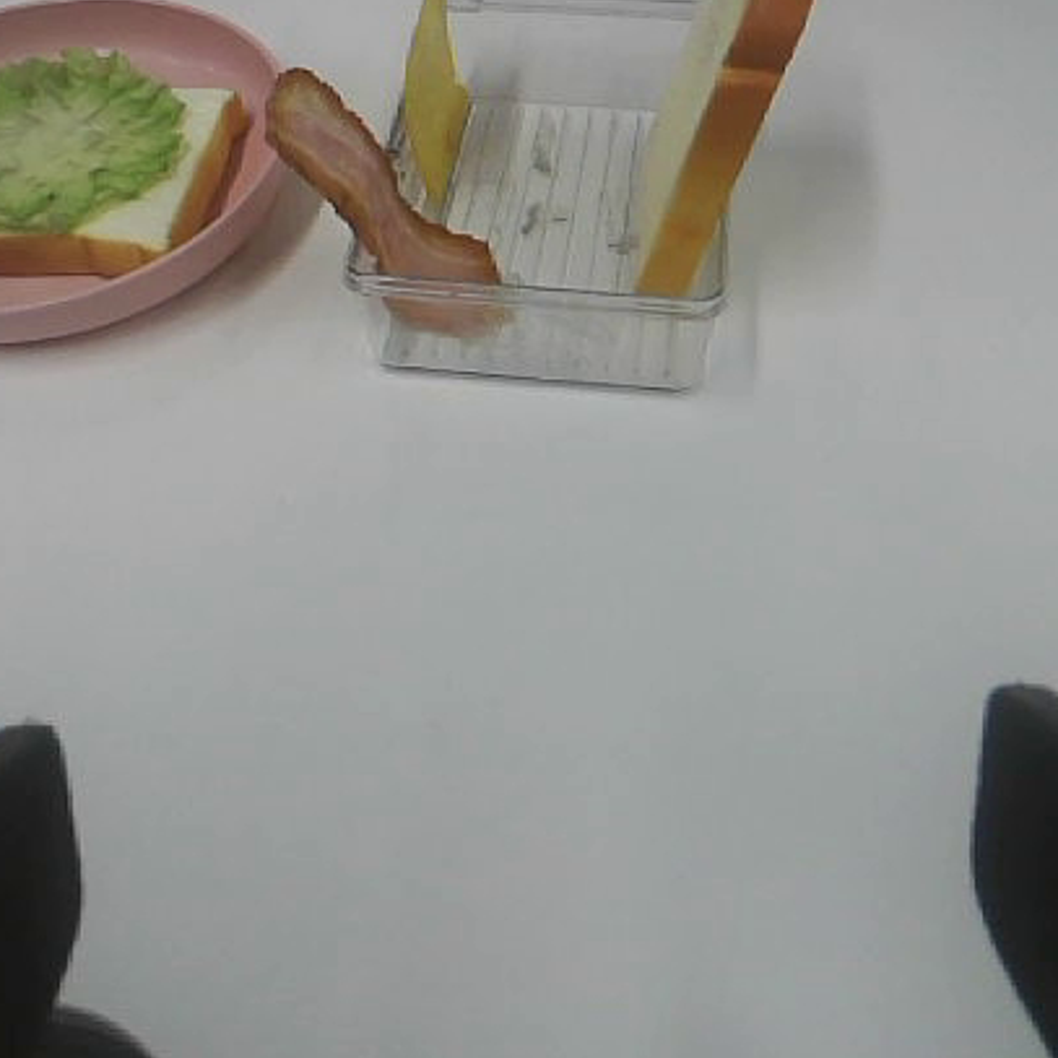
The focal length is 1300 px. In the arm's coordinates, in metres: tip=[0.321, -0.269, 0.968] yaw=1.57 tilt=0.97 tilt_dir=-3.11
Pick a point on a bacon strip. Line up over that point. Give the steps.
Bacon strip: pixel (315, 133)
Spot straight below the gripper: below the image
Error right in the image ≈ -0.064 m
Error up in the image ≈ 0.295 m
Image right, in the arm's axes = (cos(yaw), sin(yaw)) = (cos(1.57), sin(1.57)) = (0.001, 1.000)
Image up, in the arm's axes = (-sin(yaw), cos(yaw)) = (-1.000, 0.001)
Move = error right × image right + error up × image up = -0.064 × (0.001, 1.000) + 0.295 × (-1.000, 0.001) = (-0.295, -0.064) m
Target = tip + move = (0.321, -0.269) + (-0.295, -0.064) = (0.026, -0.333) m
Length of the move = √((-0.295)² + (-0.064)²) = 0.302 m
Lined up to begin with (within 0.02 m)? 0.302 ≥ 0.02, so no
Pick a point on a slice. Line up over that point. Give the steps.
Slice: pixel (755, 3)
Spot straight below the gripper: below the image
Error right in the image ≈ 0.078 m
Error up in the image ≈ 0.301 m
Image right, in the arm's axes = (cos(yaw), sin(yaw)) = (cos(1.57), sin(1.57)) = (0.001, 1.000)
Image up, in the arm's axes = (-sin(yaw), cos(yaw)) = (-1.000, 0.001)
Move = error right × image right + error up × image up = 0.078 × (0.001, 1.000) + 0.301 × (-1.000, 0.001) = (-0.301, 0.078) m
Target = tip + move = (0.321, -0.269) + (-0.301, 0.078) = (0.020, -0.191) m
Length of the move = √((-0.301)² + 0.078²) = 0.311 m
Lined up to begin with (within 0.02 m)? 0.311 ≥ 0.02, so no
